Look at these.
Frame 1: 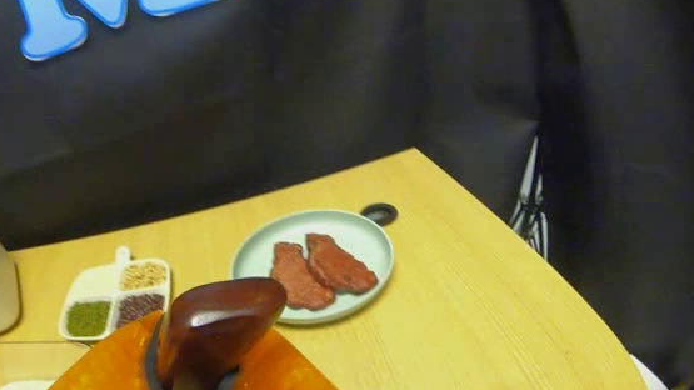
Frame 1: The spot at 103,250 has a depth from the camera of 55.5 centimeters.
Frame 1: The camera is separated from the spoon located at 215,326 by 8.5 centimeters.
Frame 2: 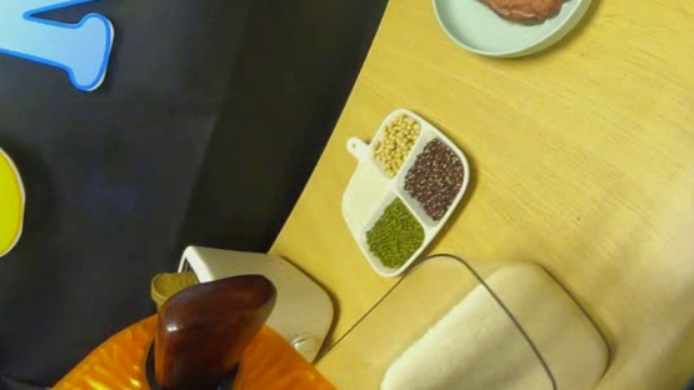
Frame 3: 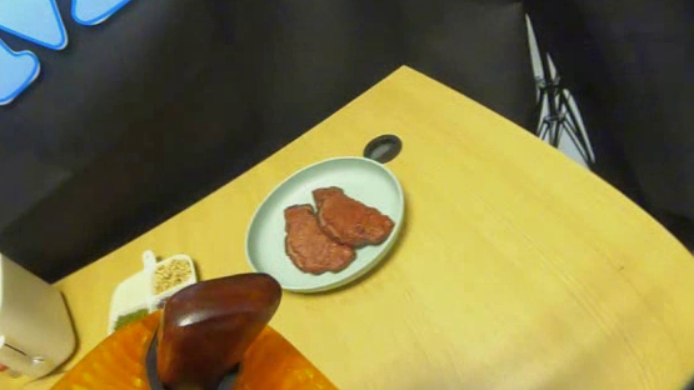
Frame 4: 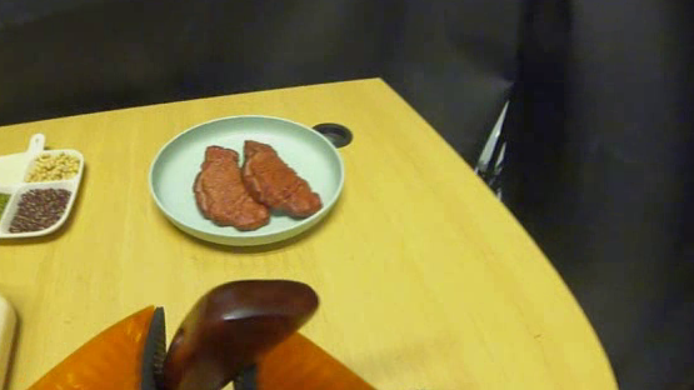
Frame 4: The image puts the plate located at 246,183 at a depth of 38.4 centimeters.
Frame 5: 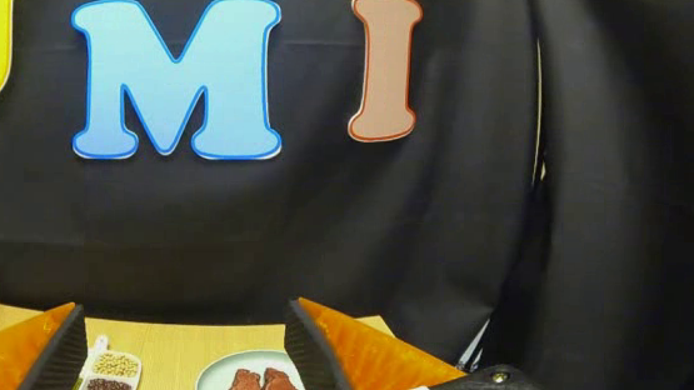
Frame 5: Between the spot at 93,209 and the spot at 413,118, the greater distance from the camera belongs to the spot at 413,118.
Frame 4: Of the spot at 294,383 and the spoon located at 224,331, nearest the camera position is the spoon located at 224,331.
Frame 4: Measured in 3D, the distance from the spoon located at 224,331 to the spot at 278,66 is 56.8 centimeters.
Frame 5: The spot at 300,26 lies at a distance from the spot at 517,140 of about 52.7 centimeters.
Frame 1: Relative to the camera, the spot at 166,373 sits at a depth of 8.9 centimeters.
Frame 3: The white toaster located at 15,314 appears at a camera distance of 39.1 centimeters.
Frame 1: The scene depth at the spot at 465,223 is 55.7 centimeters.
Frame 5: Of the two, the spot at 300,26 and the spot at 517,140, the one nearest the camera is the spot at 300,26.
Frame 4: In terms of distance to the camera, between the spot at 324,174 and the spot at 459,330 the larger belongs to the spot at 324,174.
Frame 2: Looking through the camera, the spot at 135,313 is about 63.3 centimeters away.
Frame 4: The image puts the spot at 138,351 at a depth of 10.3 centimeters.
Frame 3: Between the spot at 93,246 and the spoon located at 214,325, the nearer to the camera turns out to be the spoon located at 214,325.
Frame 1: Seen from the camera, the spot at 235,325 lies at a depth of 8.7 centimeters.
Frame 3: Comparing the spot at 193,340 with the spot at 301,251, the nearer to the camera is the spot at 193,340.
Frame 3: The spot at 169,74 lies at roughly 51.2 centimeters from the camera.
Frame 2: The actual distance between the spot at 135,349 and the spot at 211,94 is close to 45.8 centimeters.
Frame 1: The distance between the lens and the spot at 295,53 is 58.8 centimeters.
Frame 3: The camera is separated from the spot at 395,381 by 33.2 centimeters.
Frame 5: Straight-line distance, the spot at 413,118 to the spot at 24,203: 72.3 centimeters.
